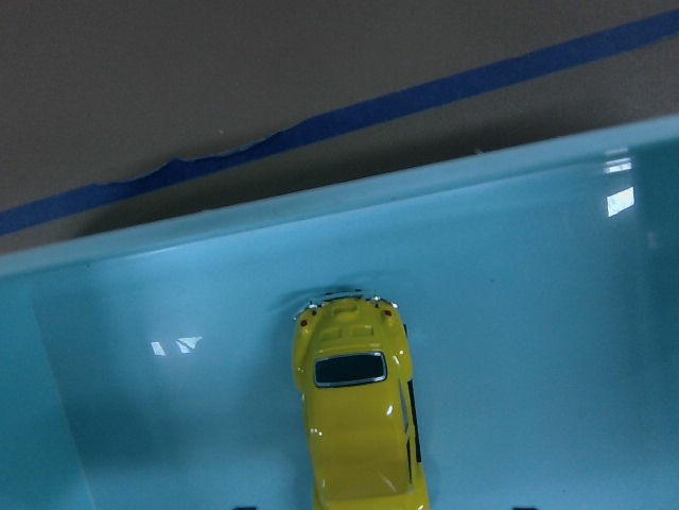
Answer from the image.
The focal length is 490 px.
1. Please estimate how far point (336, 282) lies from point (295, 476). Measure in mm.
I'd say 93 millimeters.
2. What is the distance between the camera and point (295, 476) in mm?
Close to 224 millimeters.
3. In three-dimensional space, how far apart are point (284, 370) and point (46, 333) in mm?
I get 109 millimeters.
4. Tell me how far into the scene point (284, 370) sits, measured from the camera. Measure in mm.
Its depth is about 216 millimeters.
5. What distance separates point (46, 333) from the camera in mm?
220 millimeters, roughly.
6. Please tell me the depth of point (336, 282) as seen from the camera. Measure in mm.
Point (336, 282) sits about 207 millimeters away.
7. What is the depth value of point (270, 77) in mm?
It's 196 millimeters away.
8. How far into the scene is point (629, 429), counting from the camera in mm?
It's roughly 209 millimeters from the lens.
